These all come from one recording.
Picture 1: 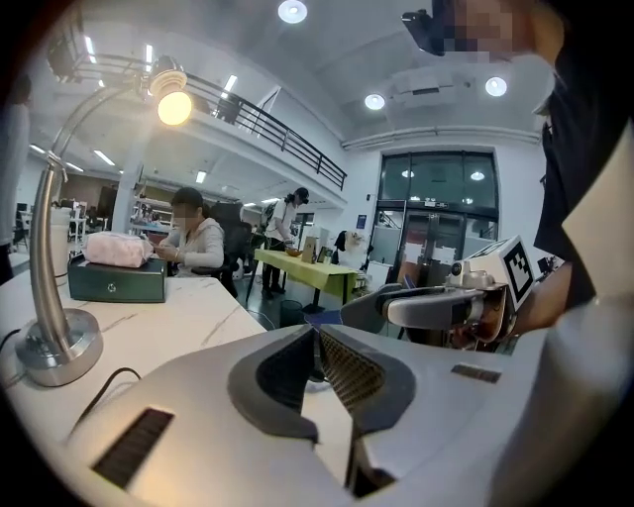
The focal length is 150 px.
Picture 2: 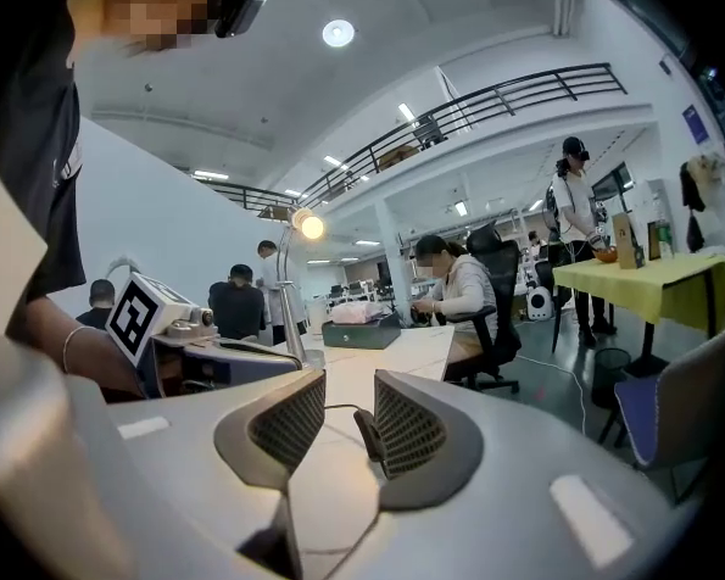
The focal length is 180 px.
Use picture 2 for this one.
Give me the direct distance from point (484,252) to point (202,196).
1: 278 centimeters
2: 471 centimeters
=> 1
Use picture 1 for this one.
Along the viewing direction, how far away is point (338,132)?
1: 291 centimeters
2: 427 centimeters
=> 2
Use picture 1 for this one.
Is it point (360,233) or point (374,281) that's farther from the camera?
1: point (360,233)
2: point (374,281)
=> 1
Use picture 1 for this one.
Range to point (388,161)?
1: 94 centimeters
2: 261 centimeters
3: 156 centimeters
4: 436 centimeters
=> 4
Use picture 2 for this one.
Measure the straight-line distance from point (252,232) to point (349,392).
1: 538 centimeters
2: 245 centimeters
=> 2
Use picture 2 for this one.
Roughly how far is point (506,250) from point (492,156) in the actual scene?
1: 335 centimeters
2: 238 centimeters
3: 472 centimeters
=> 2
